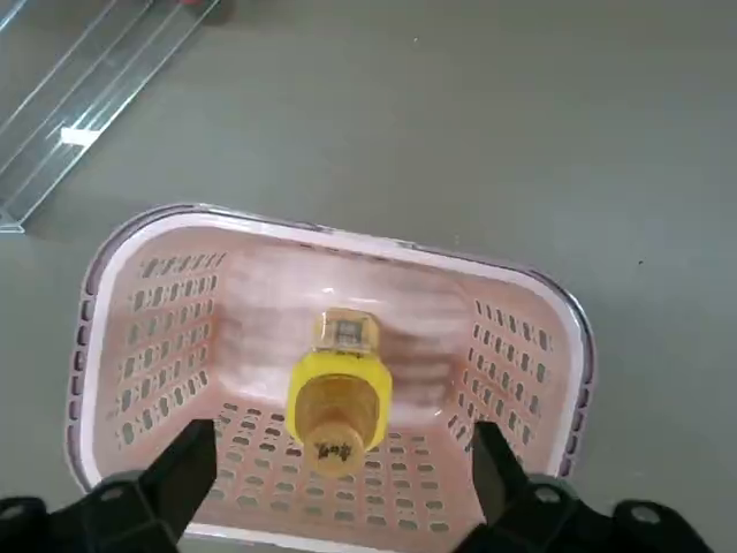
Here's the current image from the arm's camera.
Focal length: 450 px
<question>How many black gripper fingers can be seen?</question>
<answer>Two</answer>
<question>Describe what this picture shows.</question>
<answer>A pink perforated basket on a grey surface holds a bottle-like item with a yellow band, with two black gripper fingers at the bottom and a clear plastic container in the top left corner.</answer>
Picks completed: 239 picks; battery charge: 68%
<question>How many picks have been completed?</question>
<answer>The number of picks completed is 239.</answer>
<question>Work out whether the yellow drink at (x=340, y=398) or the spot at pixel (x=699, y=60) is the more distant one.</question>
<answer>the spot at pixel (x=699, y=60)</answer>
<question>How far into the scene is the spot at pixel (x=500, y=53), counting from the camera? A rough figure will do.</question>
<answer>about 41 centimetres</answer>
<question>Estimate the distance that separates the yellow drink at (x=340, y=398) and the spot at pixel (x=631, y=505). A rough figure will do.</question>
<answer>about 16 centimetres</answer>
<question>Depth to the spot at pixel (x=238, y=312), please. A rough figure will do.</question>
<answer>about 42 centimetres</answer>
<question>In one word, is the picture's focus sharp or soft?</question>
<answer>Soft</answer>
